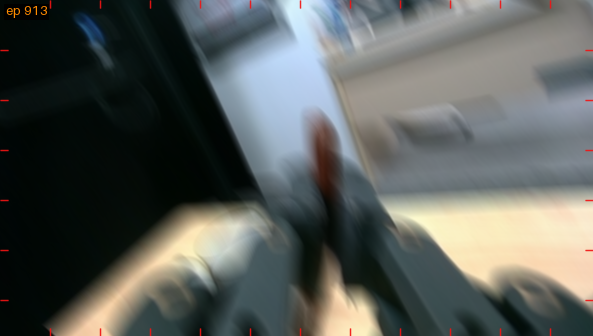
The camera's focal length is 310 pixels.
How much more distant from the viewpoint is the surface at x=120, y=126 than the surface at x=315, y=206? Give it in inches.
53.2 inches.

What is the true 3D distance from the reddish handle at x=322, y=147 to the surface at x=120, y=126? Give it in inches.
62.6 inches.

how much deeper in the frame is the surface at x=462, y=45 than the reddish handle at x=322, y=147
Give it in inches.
42.8 inches.

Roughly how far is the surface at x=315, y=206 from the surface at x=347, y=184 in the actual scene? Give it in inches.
0.6 inches.

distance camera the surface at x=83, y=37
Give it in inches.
51.9 inches.

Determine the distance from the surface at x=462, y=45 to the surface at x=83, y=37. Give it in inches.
62.6 inches.

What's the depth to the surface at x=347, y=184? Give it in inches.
3.6 inches.

